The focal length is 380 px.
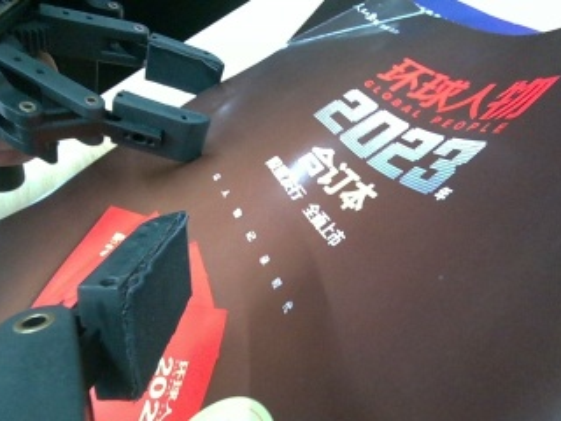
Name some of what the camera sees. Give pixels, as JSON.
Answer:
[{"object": "bowed cover", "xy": [442, 228]}]

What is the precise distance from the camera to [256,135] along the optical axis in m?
0.170

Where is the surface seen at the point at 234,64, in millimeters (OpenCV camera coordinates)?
(-36, -115, 299)

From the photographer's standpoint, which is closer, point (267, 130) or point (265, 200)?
point (265, 200)

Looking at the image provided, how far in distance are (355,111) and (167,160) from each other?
0.090m

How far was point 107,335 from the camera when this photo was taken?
0.062 m

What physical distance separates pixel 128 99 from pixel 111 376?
0.124 metres

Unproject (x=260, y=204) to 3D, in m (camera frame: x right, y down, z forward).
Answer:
(-0.008, -0.002, 0.146)

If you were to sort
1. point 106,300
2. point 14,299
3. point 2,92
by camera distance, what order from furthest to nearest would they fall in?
point 14,299, point 2,92, point 106,300

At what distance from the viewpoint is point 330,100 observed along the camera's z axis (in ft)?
0.549

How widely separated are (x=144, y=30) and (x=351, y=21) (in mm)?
109

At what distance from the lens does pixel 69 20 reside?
181mm

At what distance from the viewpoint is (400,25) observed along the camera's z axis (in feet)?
0.613

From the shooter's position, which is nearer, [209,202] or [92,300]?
[92,300]

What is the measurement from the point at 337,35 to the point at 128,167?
0.127 metres

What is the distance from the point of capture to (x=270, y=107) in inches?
7.09

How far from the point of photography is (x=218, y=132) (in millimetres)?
183

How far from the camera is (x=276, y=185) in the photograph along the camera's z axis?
14.9cm
